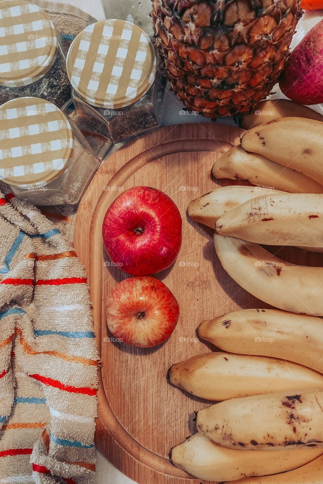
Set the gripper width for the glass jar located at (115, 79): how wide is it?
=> 7.5 cm
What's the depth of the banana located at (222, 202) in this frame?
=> 48.6 cm
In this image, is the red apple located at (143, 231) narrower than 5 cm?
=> no
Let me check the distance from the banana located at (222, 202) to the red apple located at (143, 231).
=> 7.5 cm
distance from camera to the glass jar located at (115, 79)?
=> 47.4 cm
